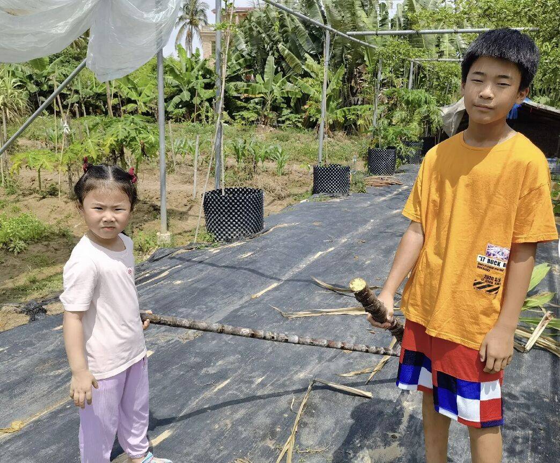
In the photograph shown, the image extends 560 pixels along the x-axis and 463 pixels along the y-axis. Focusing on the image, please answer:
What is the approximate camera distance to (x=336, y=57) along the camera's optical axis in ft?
59.9

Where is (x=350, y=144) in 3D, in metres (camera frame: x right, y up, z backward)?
(2.53, 3.11, -16.39)

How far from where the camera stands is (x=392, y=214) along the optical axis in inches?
259

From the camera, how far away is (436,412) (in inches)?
62.3

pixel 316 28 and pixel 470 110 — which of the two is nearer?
pixel 470 110

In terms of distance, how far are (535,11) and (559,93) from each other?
7002 mm

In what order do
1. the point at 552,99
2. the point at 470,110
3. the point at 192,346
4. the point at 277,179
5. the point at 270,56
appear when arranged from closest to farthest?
the point at 470,110, the point at 192,346, the point at 277,179, the point at 552,99, the point at 270,56

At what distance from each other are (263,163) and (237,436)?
937 centimetres

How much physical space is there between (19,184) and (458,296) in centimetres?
866

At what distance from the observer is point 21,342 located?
2.81m

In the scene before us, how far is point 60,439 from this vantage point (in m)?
1.99

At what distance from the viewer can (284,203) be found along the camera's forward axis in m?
8.31

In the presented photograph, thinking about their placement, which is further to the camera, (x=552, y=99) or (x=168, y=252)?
(x=552, y=99)

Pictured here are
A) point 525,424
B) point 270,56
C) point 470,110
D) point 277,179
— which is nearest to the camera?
point 470,110

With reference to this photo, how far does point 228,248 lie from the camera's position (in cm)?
478

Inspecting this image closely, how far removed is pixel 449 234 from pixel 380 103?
11.5 metres

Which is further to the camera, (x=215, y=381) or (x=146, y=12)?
(x=146, y=12)

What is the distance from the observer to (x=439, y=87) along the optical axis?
47.1 ft

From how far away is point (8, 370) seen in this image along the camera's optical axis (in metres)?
2.54

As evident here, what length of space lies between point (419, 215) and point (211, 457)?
4.29 feet

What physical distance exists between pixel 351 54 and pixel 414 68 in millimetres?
5426

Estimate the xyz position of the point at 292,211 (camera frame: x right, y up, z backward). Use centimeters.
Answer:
(18, 28, -644)

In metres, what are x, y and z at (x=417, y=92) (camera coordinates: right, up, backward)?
(3.25, 3.28, -10.80)
